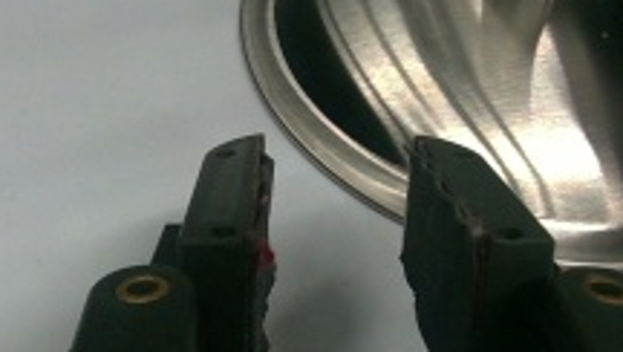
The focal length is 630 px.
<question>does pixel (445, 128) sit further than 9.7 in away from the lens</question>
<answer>no</answer>
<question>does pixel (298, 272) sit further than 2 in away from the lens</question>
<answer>yes</answer>
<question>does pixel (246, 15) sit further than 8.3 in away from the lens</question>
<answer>no</answer>
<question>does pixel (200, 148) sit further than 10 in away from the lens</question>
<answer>no</answer>
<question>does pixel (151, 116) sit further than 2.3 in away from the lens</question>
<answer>yes</answer>
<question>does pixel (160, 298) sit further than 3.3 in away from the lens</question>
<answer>no</answer>
